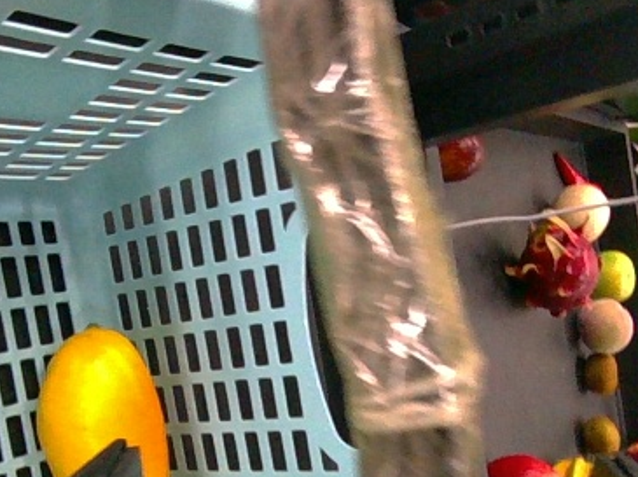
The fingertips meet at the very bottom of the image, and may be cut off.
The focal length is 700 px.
Q1. Is the brown handle at (380, 261) less than 2.2cm from where the fingers end?
A1. no

